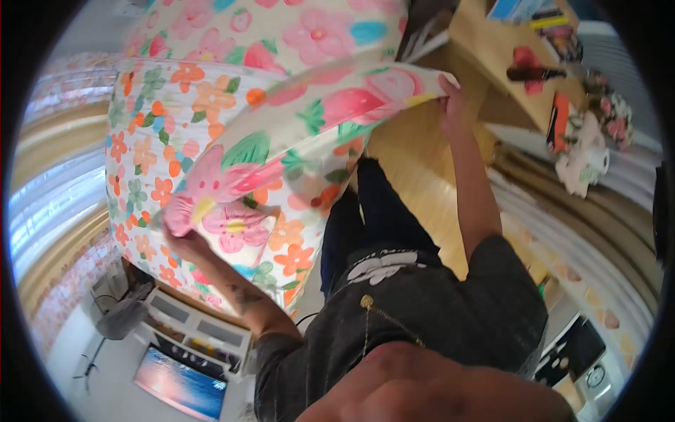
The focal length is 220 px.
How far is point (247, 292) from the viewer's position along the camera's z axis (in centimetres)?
38.6

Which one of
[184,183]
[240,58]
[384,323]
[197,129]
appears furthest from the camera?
[197,129]

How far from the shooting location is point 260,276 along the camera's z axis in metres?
0.932

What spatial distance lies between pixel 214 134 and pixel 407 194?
1.141 meters

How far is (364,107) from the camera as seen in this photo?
313 mm

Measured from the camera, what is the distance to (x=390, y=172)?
1287 mm

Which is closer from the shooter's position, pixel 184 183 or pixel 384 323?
pixel 384 323

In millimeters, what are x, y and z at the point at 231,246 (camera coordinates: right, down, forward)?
(-409, 113, 740)

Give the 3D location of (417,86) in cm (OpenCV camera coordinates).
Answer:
(13.2, -21.9, 29.9)

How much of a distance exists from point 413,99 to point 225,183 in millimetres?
340

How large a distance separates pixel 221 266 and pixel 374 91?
1.418 feet

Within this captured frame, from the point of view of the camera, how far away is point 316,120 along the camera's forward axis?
32.4 cm

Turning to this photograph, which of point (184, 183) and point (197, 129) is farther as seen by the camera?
point (197, 129)

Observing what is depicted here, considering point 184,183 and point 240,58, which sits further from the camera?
point 240,58

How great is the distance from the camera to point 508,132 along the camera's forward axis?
977mm

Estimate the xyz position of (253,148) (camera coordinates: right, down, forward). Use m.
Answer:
(-0.143, -0.114, 0.329)

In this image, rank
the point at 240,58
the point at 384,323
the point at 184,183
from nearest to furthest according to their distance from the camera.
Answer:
the point at 384,323 < the point at 184,183 < the point at 240,58

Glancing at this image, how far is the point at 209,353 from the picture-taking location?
143.5 centimetres

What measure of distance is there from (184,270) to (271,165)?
956 mm

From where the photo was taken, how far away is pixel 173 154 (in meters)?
0.706

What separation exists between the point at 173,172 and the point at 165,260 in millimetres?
565

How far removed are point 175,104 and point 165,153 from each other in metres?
0.225

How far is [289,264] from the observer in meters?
0.923
